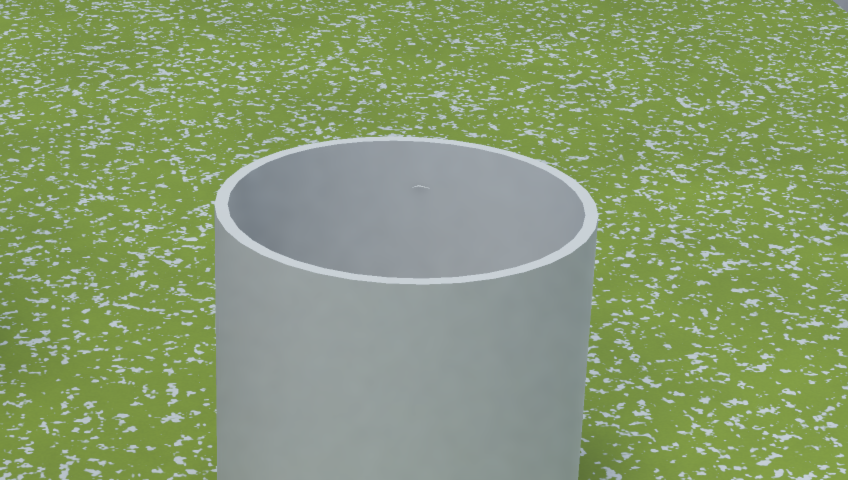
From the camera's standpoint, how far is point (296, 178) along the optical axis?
1.561ft

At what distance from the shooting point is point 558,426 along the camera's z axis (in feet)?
1.442

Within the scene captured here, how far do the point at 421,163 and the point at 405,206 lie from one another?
0.012m

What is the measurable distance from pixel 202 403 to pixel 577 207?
0.436ft

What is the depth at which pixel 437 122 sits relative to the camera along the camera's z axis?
74.1 cm

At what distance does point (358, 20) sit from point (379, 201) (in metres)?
0.381

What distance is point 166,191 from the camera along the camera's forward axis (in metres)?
0.667

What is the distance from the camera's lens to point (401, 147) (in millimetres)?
484

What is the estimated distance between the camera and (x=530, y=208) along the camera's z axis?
47.5 centimetres

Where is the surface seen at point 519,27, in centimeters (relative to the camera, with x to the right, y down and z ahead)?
(4.3, -9.5, 85.8)

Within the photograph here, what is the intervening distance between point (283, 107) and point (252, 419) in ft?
1.079

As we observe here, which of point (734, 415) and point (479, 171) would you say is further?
point (734, 415)

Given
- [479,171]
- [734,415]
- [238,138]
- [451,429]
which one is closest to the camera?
[451,429]

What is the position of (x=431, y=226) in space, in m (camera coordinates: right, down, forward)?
(0.002, -0.003, 0.492)

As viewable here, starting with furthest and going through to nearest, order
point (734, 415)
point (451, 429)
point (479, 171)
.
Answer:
1. point (734, 415)
2. point (479, 171)
3. point (451, 429)

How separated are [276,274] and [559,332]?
0.065 m

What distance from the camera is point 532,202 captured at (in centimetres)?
47.4

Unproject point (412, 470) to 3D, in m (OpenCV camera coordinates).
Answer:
(-0.003, 0.051, 0.423)

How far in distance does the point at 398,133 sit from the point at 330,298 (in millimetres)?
323

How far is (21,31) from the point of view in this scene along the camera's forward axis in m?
0.827

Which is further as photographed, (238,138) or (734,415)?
(238,138)

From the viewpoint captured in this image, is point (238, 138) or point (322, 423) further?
point (238, 138)

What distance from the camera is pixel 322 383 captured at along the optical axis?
418 millimetres
